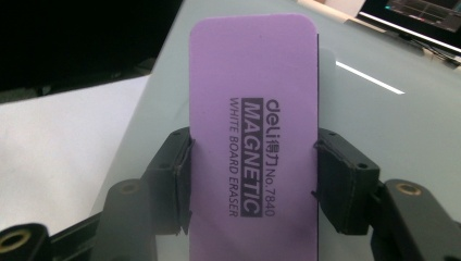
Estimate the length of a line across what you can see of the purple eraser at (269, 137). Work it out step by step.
Actual size ≈ 4.7 cm
Edge pixels: (192, 137), (316, 137)
Size in pixels = 316 - 192 = 124 px
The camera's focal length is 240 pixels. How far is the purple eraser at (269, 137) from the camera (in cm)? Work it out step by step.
Depth = focal length · actual size / size in pixels = 240 · 4.7 / 124 = 9.1 cm
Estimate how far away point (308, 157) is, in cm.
8.8
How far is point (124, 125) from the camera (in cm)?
40.9
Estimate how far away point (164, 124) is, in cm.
16.1
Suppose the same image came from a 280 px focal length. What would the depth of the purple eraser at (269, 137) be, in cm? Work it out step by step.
Depth = focal length · actual size / size in pixels = 280 · 4.7 / 124 = 10.6 cm
